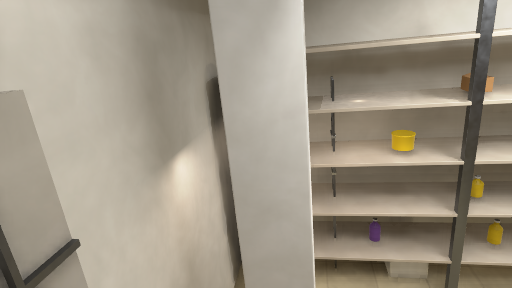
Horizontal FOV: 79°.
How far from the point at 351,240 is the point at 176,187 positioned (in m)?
1.892

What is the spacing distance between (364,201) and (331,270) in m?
0.869

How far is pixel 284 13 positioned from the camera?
4.213 ft

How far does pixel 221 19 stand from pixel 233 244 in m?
2.315

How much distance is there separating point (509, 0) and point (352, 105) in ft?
5.127

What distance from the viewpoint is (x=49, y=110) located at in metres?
0.991

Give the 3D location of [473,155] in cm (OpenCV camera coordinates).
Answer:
(160.2, 8.5, 227.8)

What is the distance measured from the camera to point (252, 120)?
1459 mm

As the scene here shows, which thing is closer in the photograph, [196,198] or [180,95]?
[180,95]

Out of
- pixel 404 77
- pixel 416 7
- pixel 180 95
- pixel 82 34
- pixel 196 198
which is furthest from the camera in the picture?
pixel 404 77

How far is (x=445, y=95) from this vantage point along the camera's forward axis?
2.411 metres

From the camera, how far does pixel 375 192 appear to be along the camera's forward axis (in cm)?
288.7

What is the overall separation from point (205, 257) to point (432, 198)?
198.7cm

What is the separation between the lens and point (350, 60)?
2.843m

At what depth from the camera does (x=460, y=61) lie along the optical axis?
269.6 centimetres

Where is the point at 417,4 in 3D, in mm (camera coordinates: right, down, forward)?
(1363, -1177, 2611)

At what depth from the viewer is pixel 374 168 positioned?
10.297 ft

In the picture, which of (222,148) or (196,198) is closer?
(196,198)

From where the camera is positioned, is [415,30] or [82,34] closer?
[82,34]

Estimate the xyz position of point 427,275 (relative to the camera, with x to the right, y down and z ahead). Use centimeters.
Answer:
(160.5, 123.0, 289.5)

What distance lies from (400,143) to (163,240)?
1950 millimetres

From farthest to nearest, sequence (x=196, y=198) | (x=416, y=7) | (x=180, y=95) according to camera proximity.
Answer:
1. (x=416, y=7)
2. (x=196, y=198)
3. (x=180, y=95)

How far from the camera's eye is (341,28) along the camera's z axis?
276.9 cm
